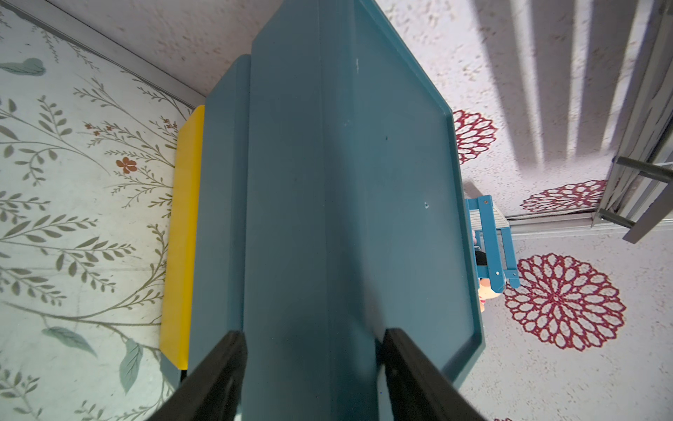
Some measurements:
**whats the distance to the yellow block near 176,316 from the gripper fingers
(in metres) No need to be exact. Format: JSON**
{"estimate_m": 0.14}

